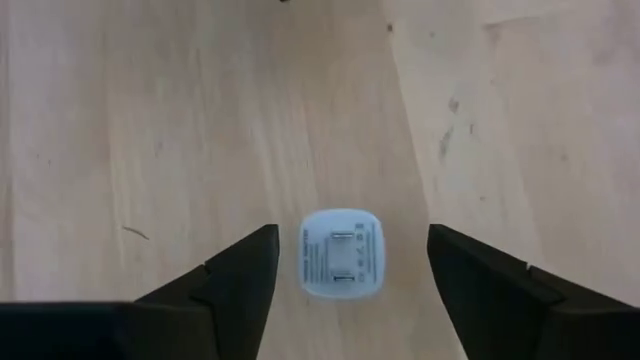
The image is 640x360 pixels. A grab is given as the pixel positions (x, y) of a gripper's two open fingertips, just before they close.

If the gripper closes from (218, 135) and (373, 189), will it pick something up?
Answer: No

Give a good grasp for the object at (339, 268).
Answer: [[279, 250], [399, 249]]

